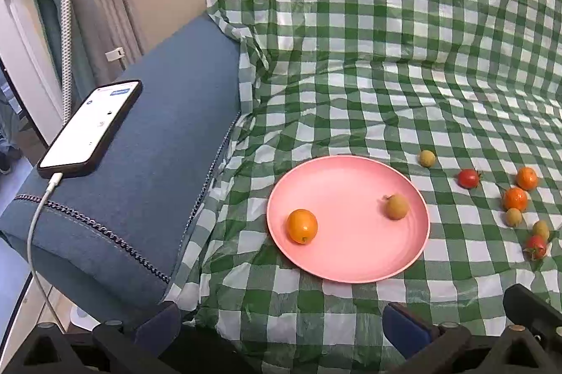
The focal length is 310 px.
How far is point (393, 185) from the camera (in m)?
0.404
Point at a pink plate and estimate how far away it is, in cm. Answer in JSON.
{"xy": [349, 251], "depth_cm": 36.1}
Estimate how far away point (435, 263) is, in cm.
34.6
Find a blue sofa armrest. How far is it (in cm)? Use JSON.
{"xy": [145, 184], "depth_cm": 28.8}
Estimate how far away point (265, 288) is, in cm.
32.4
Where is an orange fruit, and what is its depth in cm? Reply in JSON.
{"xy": [302, 225], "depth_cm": 35.6}
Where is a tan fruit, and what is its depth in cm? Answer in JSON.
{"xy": [396, 206], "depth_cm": 37.6}
